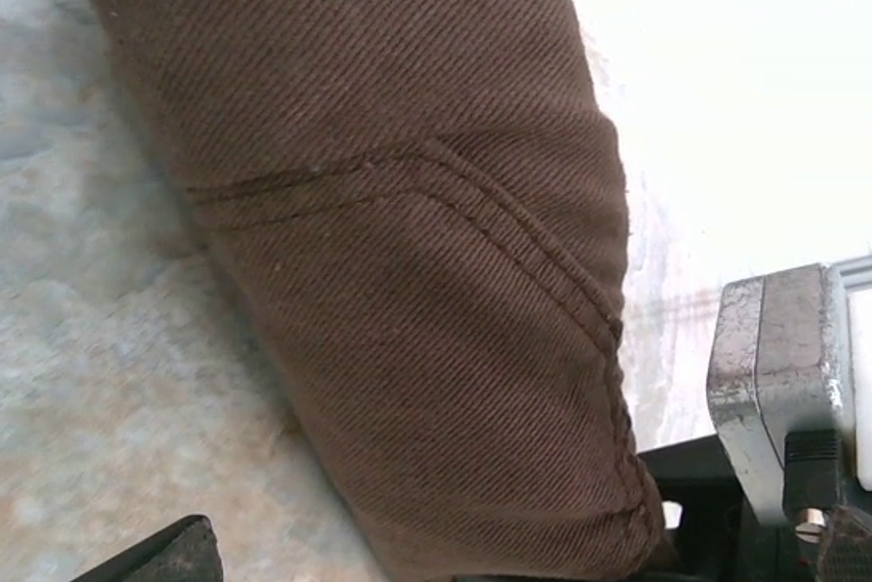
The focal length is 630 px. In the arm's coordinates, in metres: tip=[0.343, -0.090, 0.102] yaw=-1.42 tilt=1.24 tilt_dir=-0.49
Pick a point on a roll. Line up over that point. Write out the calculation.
Roll: pixel (415, 263)
Going straight down, the gripper lands at: (145, 561)
Offset right in the image ≈ -0.002 m
Offset up in the image ≈ 0.054 m
Image right, in the arm's axes = (cos(yaw), sin(yaw)) = (cos(-1.42), sin(-1.42)) = (0.150, -0.989)
Image up, in the arm's axes = (-sin(yaw), cos(yaw)) = (0.989, 0.150)
Move = offset right × image right + offset up × image up = -0.002 × (0.150, -0.989) + 0.054 × (0.989, 0.150) = (0.053, 0.010) m
Goal = tip + move = (0.343, -0.090) + (0.053, 0.010) = (0.396, -0.080) m
Distance to move = √(0.053² + 0.010²) = 0.054 m
Lined up before the move (within 0.02 m)? 0.054 ≥ 0.02, so no
